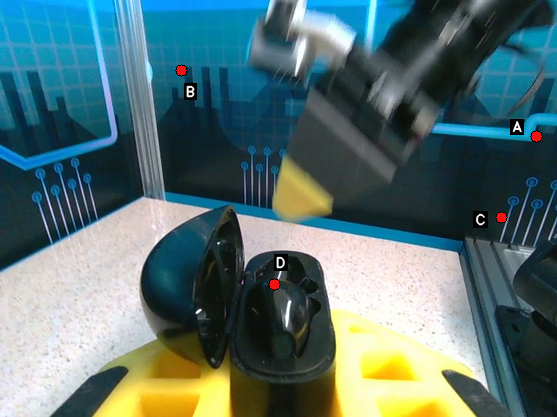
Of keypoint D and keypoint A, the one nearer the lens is keypoint D.
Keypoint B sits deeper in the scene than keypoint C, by 115 millimeters.
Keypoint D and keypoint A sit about 670 millimeters from each other.
